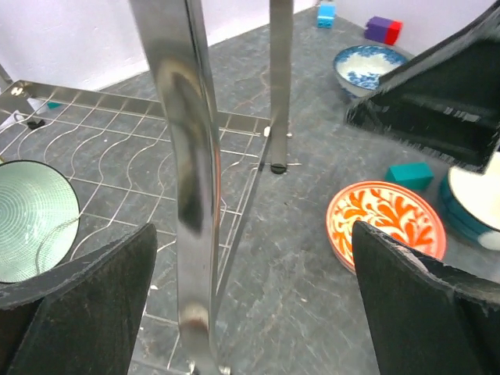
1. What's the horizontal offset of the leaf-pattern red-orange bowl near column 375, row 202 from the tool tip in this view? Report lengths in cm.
Right 13.5 cm.
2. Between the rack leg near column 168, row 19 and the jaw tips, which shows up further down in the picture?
The jaw tips.
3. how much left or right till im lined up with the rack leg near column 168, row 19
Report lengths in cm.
Left 2.5 cm.
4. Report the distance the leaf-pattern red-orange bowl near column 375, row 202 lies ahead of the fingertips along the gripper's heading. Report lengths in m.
Roughly 0.146 m.
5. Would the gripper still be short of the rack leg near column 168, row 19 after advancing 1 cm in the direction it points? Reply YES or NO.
YES.
